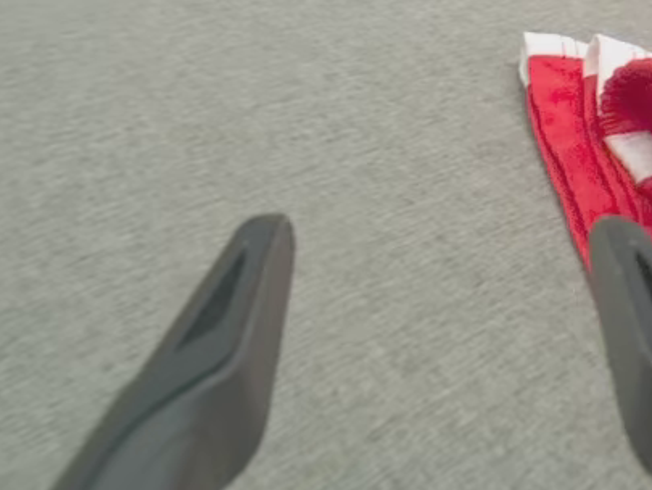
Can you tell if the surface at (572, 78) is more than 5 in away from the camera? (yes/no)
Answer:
Yes.
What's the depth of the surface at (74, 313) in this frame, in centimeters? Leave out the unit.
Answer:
16.9
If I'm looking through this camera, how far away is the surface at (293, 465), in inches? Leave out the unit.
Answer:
5.8
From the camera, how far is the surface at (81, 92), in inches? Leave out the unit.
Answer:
8.9
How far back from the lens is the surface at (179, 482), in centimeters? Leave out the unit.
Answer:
7.5
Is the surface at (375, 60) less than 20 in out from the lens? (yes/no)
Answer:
Yes.
